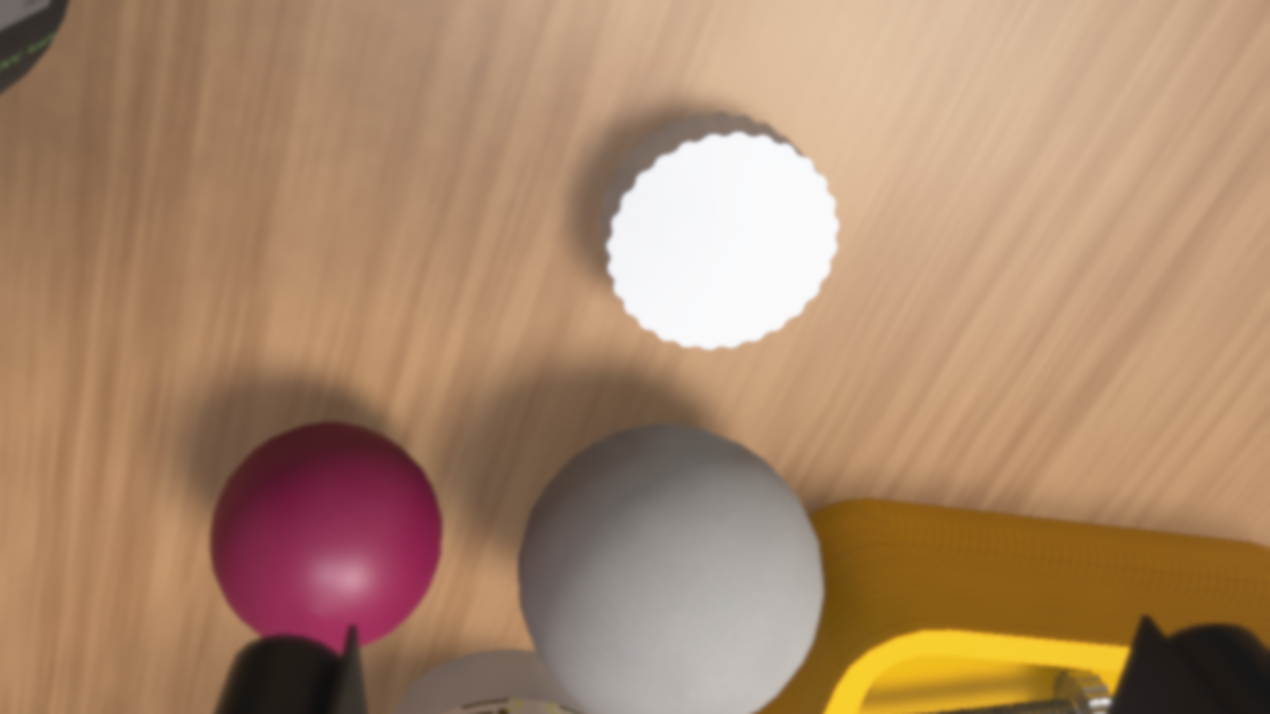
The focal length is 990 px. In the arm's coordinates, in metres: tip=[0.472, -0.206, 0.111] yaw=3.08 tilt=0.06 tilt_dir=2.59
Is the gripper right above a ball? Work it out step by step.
Ball: pixel (670, 579)
Spot straight below the gripper: (610, 269)
Error right in the picture ≈ 0.005 m
Error up in the picture ≈ -0.032 m
Picture right, in the arm's axes = (cos(yaw), sin(yaw)) = (cos(3.08), sin(3.08)) = (-0.998, 0.062)
Picture up, in the arm's axes = (-sin(yaw), cos(yaw)) = (-0.062, -0.998)
Move = error right · picture right + error up · picture up = 0.005 · (-0.998, 0.062) + (-0.032) · (-0.062, -0.998) = (-0.003, 0.032) m
New position = tip + move = (0.472, -0.206) + (-0.003, 0.032) = (0.469, -0.174) m
Distance to move = √((-0.003)² + 0.032²) = 0.032 m
Lined up (within 0.02 m)? 0.032 ≥ 0.02, so no
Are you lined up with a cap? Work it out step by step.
Cap: pixel (716, 229)
Spot straight below the gripper: (610, 269)
Error right in the picture ≈ 0.016 m
Error up in the picture ≈ 0.013 m
Picture right, in the arm's axes = (cos(yaw), sin(yaw)) = (cos(3.08), sin(3.08)) = (-0.998, 0.062)
Picture up, in the arm's axes = (-sin(yaw), cos(yaw)) = (-0.062, -0.998)
Move = error right · picture right + error up · picture up = 0.016 · (-0.998, 0.062) + 0.013 · (-0.062, -0.998) = (-0.017, -0.012) m
New position = tip + move = (0.472, -0.206) + (-0.017, -0.012) = (0.455, -0.218) m
Distance to move = √((-0.017)² + (-0.012)²) = 0.021 m
Lined up (within 0.02 m)? 0.021 ≥ 0.02, so no
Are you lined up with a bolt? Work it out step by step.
Bolt: pixel (1064, 712)
Spot straight below the gripper: (610, 269)
Error right in the picture ≈ 0.111 m
Error up in the picture ≈ -0.111 m
Picture right, in the arm's axes = (cos(yaw), sin(yaw)) = (cos(3.08), sin(3.08)) = (-0.998, 0.062)
Picture up, in the arm's axes = (-sin(yaw), cos(yaw)) = (-0.062, -0.998)
Move = error right · picture right + error up · picture up = 0.111 · (-0.998, 0.062) + (-0.111) · (-0.062, -0.998) = (-0.104, 0.118) m
New position = tip + move = (0.472, -0.206) + (-0.104, 0.118) = (0.368, -0.088) m
Distance to move = √((-0.104)² + 0.118²) = 0.157 m
Lined up (within 0.02 m)? 0.157 ≥ 0.02, so no
